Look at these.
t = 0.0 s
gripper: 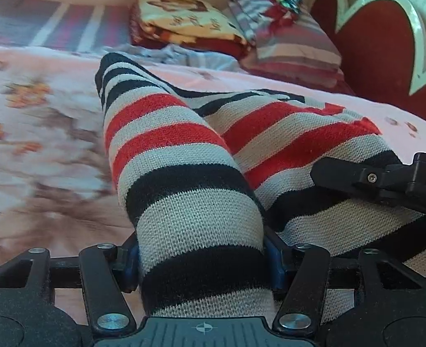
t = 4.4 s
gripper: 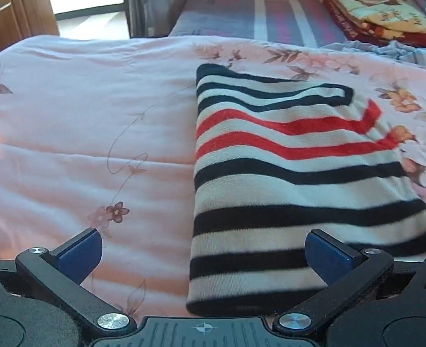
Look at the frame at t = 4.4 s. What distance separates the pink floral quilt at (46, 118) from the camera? about 14.7 inches
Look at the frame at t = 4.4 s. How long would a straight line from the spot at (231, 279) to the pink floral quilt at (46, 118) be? about 12.7 inches
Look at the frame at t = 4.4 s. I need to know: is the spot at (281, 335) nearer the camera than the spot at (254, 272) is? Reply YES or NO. YES
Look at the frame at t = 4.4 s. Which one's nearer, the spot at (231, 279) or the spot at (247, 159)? the spot at (231, 279)
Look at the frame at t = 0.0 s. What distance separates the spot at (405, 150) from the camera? about 21.8 inches
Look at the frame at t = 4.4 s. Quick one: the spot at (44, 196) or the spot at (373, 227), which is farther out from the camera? the spot at (44, 196)
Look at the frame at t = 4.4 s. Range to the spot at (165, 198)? about 11.6 inches
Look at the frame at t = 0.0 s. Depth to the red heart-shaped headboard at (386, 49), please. about 49.8 inches
